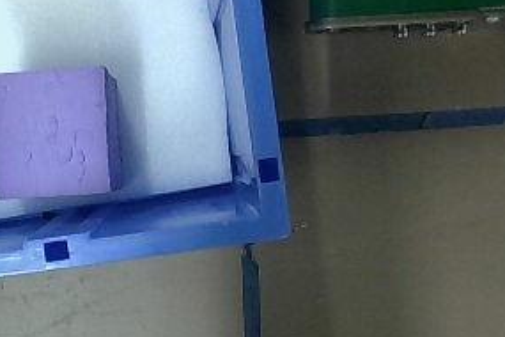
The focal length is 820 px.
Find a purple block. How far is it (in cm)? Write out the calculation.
Position in the image: (54, 119)
Edges: (50, 70), (59, 195)
Size in pixels = √((59 − 50)² + (195 − 70)²) = 125 px
Real size ≈ 6.0 cm
Distance = focal length × real size / size in pixels = 820 × 6.0 / 125 = 39.4 cm
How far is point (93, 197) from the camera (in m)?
0.457
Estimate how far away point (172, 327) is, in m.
0.500
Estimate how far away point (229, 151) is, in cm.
45.0
